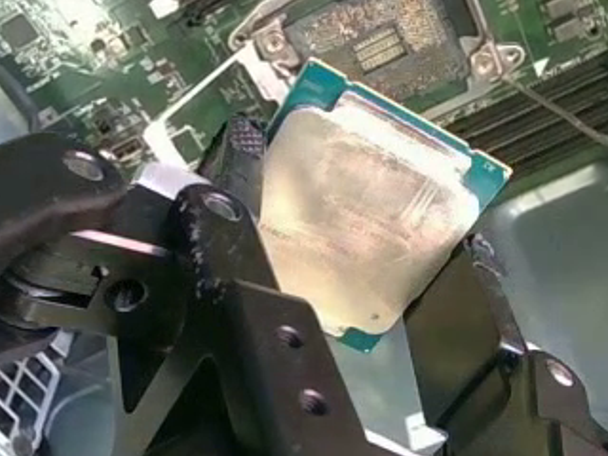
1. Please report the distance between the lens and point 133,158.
12.9 in
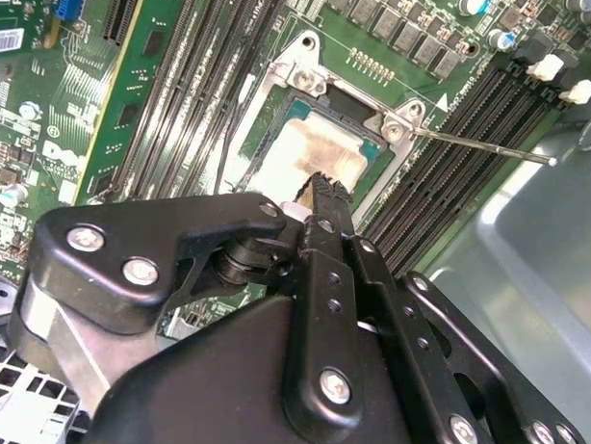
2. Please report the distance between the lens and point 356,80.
6.4 in
